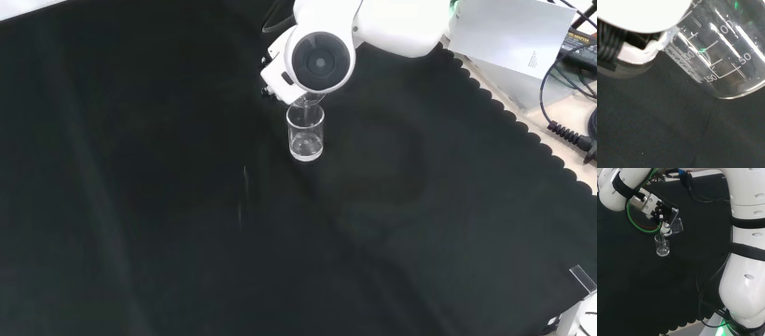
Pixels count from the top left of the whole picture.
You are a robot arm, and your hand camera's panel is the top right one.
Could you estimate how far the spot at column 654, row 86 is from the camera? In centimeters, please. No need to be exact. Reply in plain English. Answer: The spot at column 654, row 86 has a depth from the camera of 28 centimeters.
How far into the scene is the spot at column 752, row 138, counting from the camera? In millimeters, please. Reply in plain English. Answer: The spot at column 752, row 138 lies at roughly 405 millimeters from the camera.
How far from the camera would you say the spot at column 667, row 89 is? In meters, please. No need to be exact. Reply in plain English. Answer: The spot at column 667, row 89 has a depth from the camera of 0.29 meters.
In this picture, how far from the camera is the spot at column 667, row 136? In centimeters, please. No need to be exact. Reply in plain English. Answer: In camera coordinates, the spot at column 667, row 136 has a depth of 29 centimeters.
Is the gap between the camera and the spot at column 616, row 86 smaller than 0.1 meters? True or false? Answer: false
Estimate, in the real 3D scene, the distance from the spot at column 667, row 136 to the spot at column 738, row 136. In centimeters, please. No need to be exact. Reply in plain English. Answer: A string stretched from the spot at column 667, row 136 to the spot at column 738, row 136 would measure 15 centimeters.
